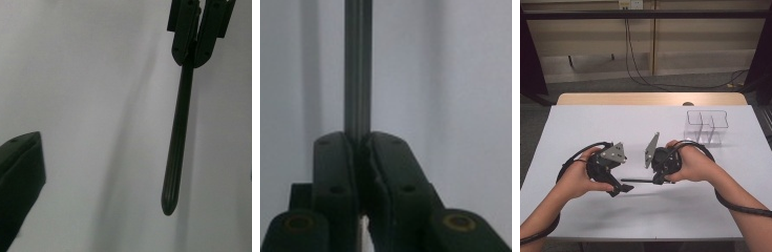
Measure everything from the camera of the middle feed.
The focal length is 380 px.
camera to pixel <378, 130> distance pls
[cm] Answer in a sentence.
=> The depth is 15.7 cm.
How far is the rod at <357, 38> from where the picture was taken (cm)? Tell me briefly.
=> 9.0 cm or so.
Camera distance of pixel <302, 213> (cm)? Tell me briefly.
=> Roughly 6.8 cm from the viewpoint.
I need to know which is nearer the camera, pixel <281, 238> or pixel <311, 102>. Answer in a sentence.
=> Pixel <281, 238> is nearer.
please estimate depth for pixel <385, 183>
[cm] Tell me briefly.
=> 7.6 cm from the camera.
How far is pixel <336, 143> from me, looking through this camera (cm)? Tell me briefly.
=> Around 8.9 cm.
Find the depth of pixel <488, 183>. [cm] Tell me briefly.
=> Estimated at 16.2 cm.
